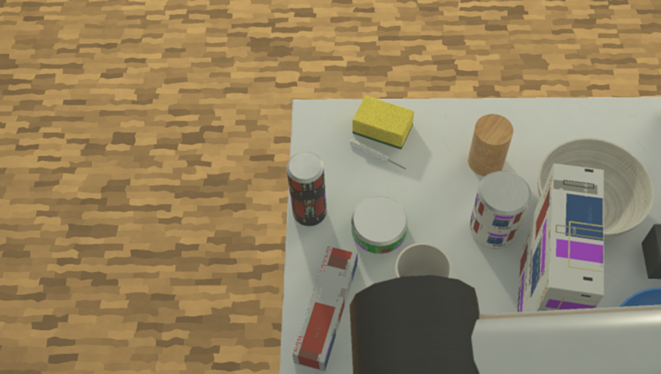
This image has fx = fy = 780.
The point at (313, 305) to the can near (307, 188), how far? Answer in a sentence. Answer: Between the point at (313, 305) and the can near (307, 188), the distance is 165mm.
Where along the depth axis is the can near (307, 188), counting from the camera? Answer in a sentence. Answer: The can near (307, 188) lies at roughly 1096mm from the camera.
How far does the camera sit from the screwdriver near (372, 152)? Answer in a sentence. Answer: The z-distance from the camera to the screwdriver near (372, 152) is 1253mm.
